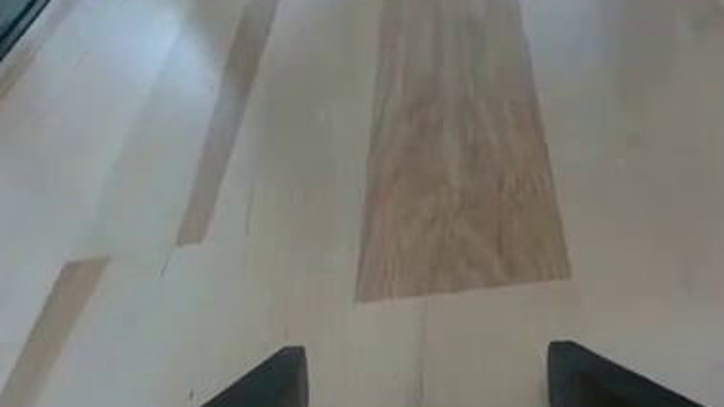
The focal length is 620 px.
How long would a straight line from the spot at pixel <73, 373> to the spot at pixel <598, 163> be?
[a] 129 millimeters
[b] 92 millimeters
[a] 129 millimeters
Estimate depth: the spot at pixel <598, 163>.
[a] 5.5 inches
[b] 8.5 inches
[a] 5.5 inches
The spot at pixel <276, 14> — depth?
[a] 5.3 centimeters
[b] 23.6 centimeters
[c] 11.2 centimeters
[b] 23.6 centimeters
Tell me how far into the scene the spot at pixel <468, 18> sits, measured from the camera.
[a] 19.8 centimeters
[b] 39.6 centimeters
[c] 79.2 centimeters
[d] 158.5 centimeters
[a] 19.8 centimeters
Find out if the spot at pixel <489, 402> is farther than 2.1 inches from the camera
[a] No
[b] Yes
[b] Yes
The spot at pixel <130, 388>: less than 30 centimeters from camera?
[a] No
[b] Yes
[b] Yes
